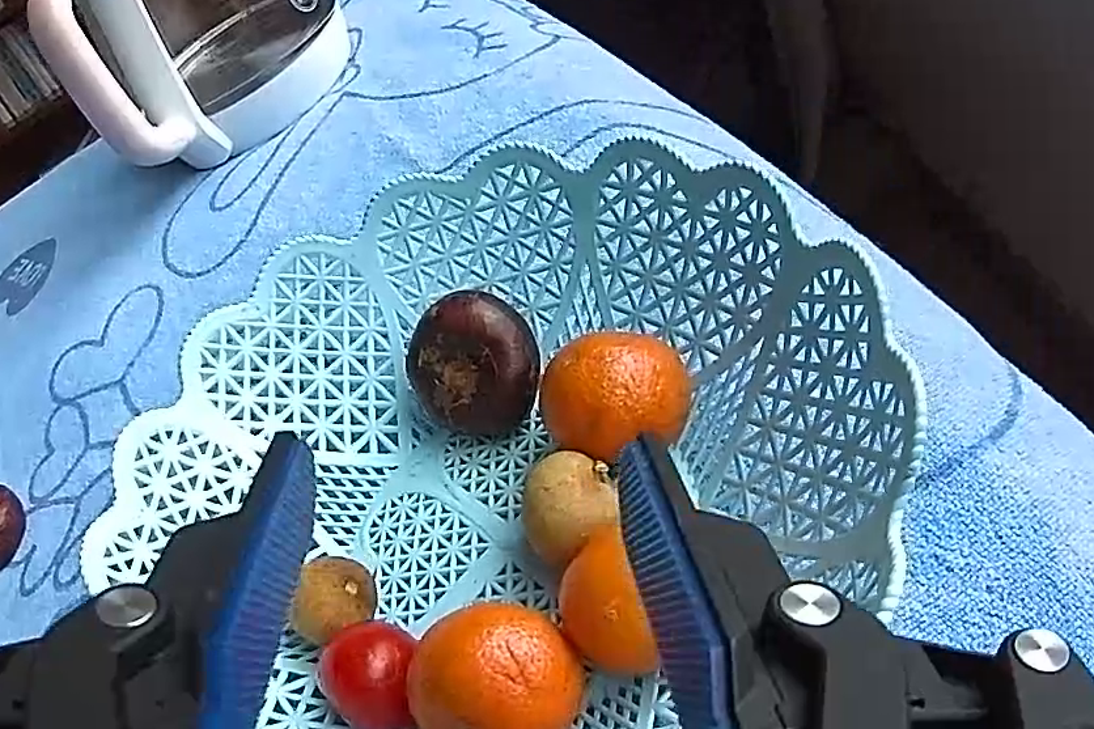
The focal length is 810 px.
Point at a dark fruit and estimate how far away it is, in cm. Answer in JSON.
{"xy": [473, 360], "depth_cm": 22.6}
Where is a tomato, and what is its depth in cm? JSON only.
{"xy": [368, 674], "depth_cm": 17.1}
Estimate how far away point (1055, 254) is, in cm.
73.6
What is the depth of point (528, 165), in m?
0.246
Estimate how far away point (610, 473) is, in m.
0.193
